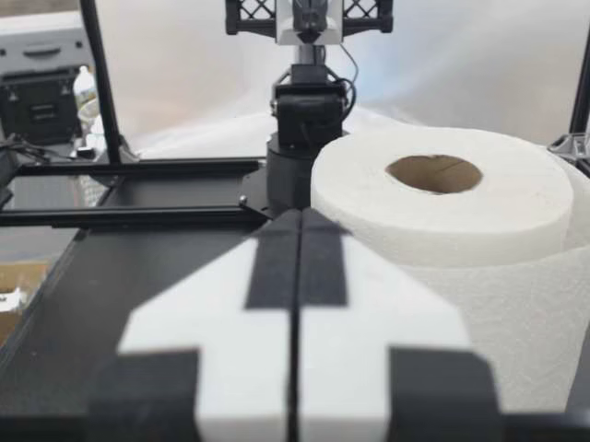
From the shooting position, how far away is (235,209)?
2.700 feet

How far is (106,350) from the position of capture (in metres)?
0.585

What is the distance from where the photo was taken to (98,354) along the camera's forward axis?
0.578 meters
